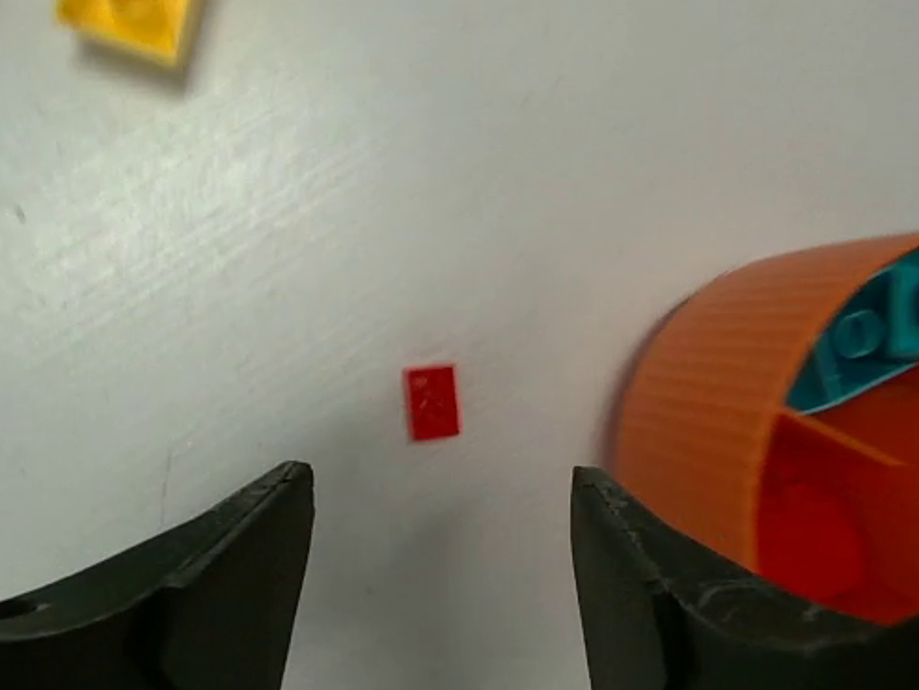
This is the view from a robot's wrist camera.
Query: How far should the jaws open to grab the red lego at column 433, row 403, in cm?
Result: Just about 1.8 cm.
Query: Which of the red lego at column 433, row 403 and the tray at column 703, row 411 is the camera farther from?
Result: Probably the red lego.
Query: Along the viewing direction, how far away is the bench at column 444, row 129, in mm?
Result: 241 mm, roughly.
